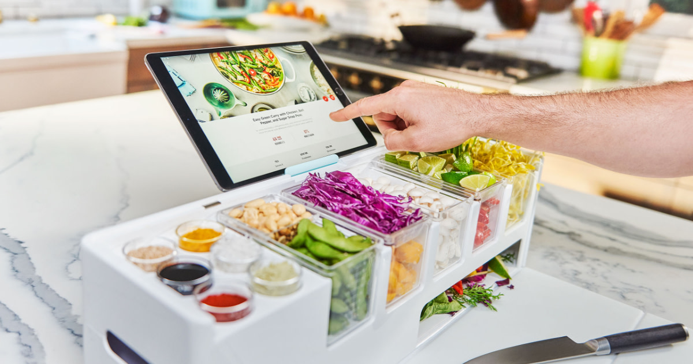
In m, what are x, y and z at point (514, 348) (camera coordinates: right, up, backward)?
(0.26, -0.25, -0.83)

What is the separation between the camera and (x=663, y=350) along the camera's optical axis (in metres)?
0.88

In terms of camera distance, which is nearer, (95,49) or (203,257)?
(203,257)

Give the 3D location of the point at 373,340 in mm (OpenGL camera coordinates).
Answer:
(38, -217, -747)

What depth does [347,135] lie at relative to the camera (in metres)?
1.11

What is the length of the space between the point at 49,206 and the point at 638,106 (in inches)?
46.2

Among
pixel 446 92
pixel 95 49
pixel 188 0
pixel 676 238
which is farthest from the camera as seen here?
pixel 188 0

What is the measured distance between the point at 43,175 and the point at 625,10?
2748 millimetres

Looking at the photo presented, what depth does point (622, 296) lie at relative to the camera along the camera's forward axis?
1.06 m

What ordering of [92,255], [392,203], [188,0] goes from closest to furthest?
[92,255] < [392,203] < [188,0]

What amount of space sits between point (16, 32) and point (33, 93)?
68cm

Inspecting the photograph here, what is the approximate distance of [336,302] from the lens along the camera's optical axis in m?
0.67

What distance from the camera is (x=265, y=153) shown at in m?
0.94

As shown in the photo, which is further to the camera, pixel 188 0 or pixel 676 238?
pixel 188 0

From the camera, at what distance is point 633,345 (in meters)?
0.84

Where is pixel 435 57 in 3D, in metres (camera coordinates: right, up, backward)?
(0.47, 0.66, -2.87)

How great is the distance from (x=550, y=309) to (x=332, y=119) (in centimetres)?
53

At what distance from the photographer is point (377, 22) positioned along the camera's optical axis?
3.68m

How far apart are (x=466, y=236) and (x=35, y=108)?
151 cm

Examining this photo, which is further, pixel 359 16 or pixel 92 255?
pixel 359 16

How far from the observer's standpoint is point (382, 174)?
103 cm

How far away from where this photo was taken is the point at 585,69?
284 cm

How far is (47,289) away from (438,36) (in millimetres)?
2406
